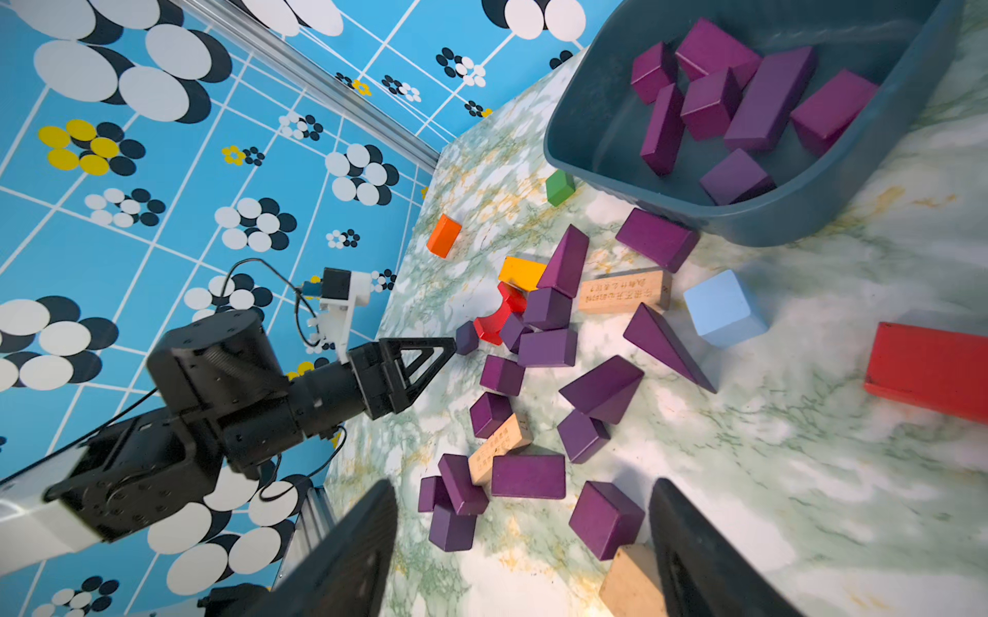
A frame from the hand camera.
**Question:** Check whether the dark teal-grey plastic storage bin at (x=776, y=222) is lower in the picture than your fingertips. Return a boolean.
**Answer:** False.

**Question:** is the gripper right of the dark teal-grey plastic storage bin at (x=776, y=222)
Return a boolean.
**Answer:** False

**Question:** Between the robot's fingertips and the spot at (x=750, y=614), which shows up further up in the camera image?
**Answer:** The robot's fingertips are further up in the camera image.

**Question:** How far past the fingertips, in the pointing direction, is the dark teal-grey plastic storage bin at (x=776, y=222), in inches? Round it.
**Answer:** 5 in more.

